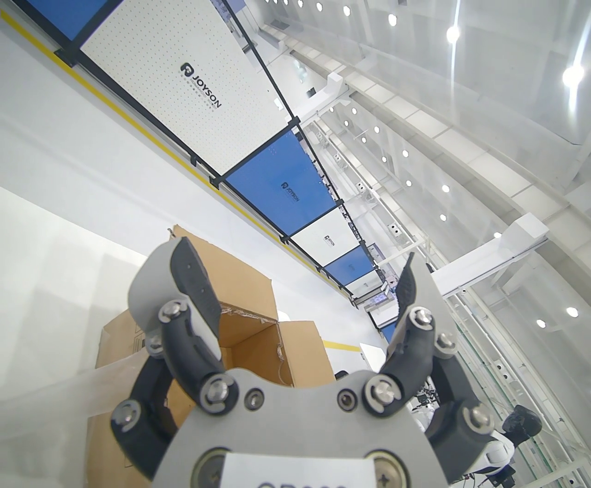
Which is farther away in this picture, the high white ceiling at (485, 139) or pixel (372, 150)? Pixel (372, 150) is deeper.
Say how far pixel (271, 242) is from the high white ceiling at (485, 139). approx 777.6 centimetres
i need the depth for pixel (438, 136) Roughly 735.0 centimetres.
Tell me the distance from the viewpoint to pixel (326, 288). It's about 467.7 centimetres away.
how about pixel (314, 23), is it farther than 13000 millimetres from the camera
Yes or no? no
